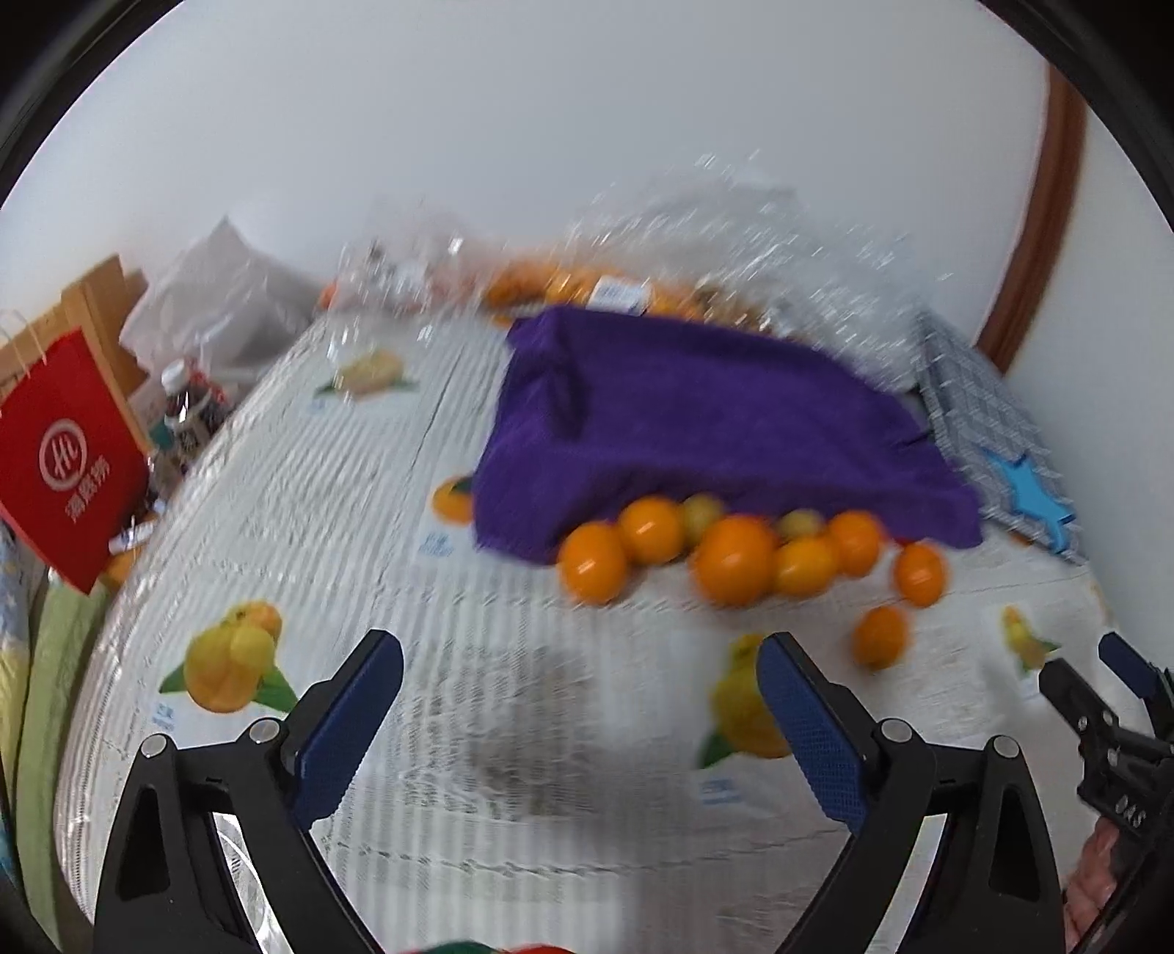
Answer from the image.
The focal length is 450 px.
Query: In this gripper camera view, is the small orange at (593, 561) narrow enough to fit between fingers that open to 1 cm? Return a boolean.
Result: False
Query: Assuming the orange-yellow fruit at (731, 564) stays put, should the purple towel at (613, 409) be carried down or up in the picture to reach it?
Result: down
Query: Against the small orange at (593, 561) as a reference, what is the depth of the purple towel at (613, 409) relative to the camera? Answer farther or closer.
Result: farther
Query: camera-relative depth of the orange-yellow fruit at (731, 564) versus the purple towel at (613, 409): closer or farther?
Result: closer
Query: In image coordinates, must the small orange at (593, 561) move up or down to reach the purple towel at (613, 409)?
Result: up
